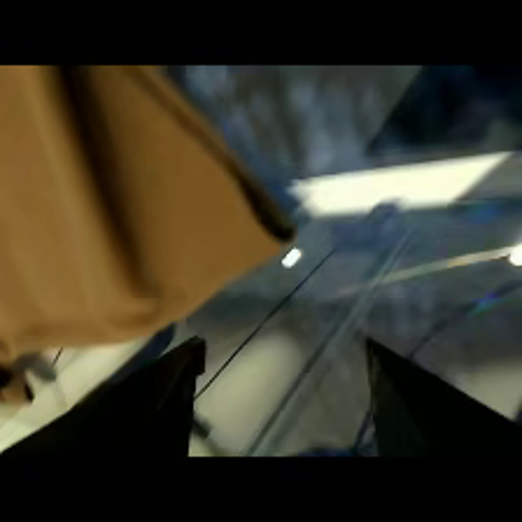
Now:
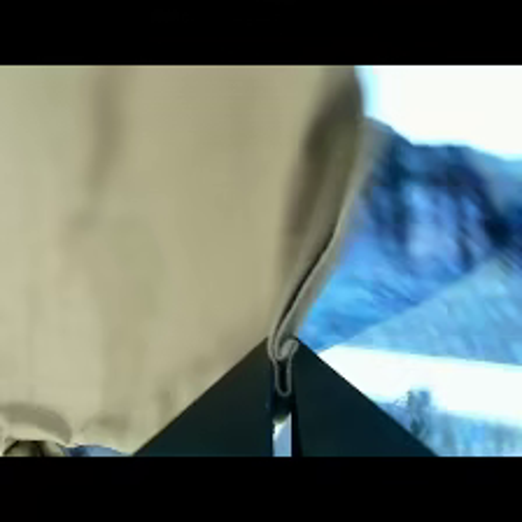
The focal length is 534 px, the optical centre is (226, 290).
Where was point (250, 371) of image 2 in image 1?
on the gripper
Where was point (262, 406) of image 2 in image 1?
on the gripper
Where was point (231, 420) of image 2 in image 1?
on the gripper
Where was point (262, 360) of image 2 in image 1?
on the gripper
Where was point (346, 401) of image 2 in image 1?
on the gripper
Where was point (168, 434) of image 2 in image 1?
on the gripper
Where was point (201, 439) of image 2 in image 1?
on the gripper
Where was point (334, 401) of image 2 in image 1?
on the gripper
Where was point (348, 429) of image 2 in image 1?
on the gripper
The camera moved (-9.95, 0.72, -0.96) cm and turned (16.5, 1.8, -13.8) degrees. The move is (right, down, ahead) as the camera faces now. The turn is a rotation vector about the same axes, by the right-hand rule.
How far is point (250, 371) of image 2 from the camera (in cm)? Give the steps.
Match in image 1: it moves with the camera, so can't triangulate
Depth ≈ 13.8 cm
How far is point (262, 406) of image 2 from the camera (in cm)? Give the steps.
Match in image 1: it moves with the camera, so can't triangulate
Depth ≈ 11.9 cm
